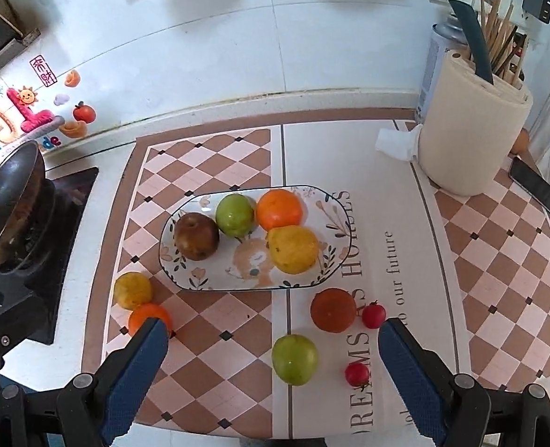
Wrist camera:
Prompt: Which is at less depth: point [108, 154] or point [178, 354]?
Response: point [178, 354]

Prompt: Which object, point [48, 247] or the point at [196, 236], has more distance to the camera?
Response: point [48, 247]

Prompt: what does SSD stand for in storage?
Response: Solid-state drive

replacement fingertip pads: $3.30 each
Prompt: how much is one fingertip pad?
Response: $3.30

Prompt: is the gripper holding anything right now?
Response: No, it's empty

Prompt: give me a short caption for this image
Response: Fruit on and around an oval plate

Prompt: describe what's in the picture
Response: A kitchen counter seen from above, with a checkered mat holding an oval patterned plate of fruit, more fruit around it, a utensil holder at the right and a dark pan at the left.

